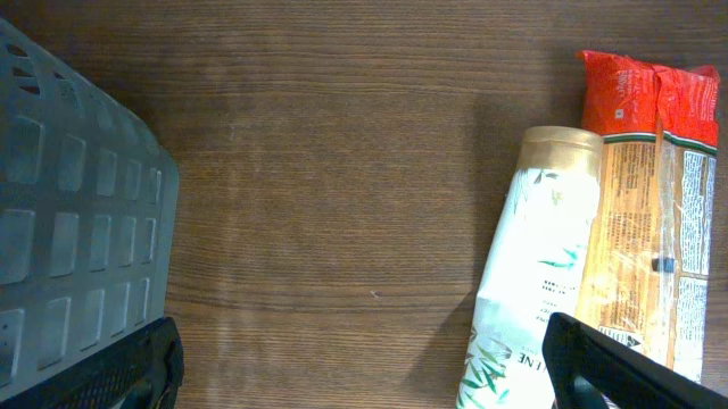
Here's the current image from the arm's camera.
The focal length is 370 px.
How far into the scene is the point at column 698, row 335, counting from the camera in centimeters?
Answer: 22.1 cm
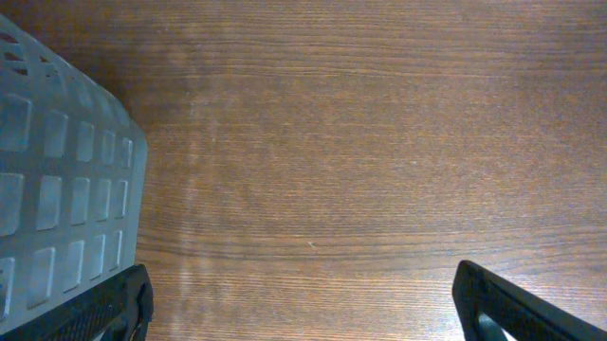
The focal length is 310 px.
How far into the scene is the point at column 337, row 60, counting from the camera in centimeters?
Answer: 27.8 cm
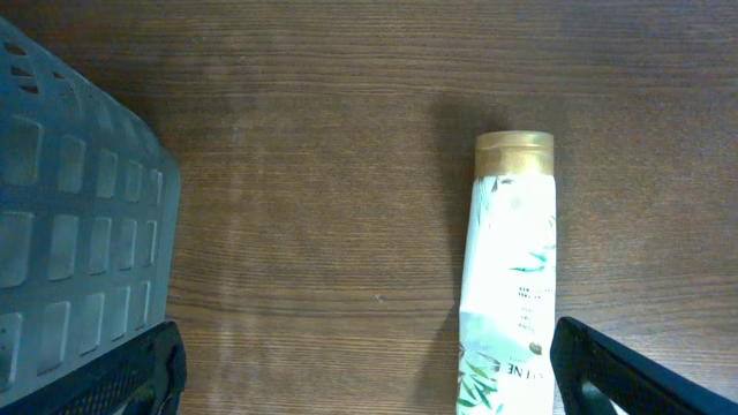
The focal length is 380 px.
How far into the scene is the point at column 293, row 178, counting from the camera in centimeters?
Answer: 27.6 cm
